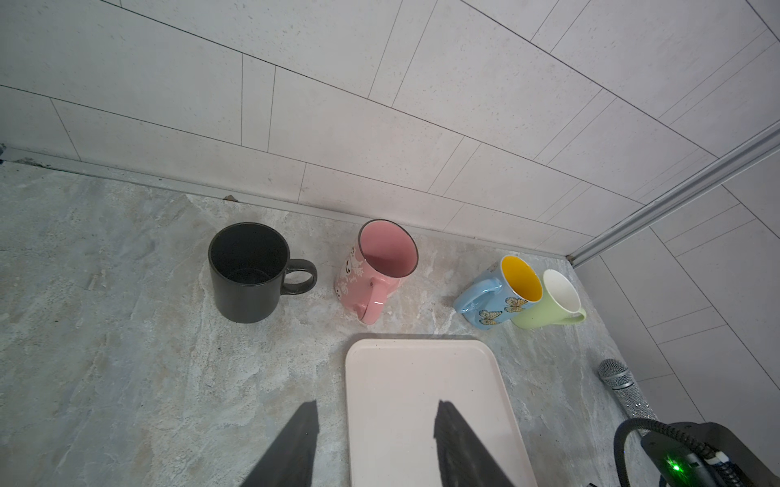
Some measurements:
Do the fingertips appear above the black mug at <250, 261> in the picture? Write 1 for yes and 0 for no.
0

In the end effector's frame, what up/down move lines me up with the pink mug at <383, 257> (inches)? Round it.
down by 4

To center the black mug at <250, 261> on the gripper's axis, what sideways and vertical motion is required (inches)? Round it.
left by 7 and down by 3

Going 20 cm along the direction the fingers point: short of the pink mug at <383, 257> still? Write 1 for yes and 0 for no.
1

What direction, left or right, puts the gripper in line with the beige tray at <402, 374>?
right

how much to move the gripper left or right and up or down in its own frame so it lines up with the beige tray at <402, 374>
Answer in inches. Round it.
right by 1 and down by 9

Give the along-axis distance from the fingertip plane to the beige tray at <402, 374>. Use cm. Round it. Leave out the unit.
21

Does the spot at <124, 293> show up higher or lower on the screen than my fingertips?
higher

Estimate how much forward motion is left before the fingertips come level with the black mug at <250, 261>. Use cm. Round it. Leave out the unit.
26

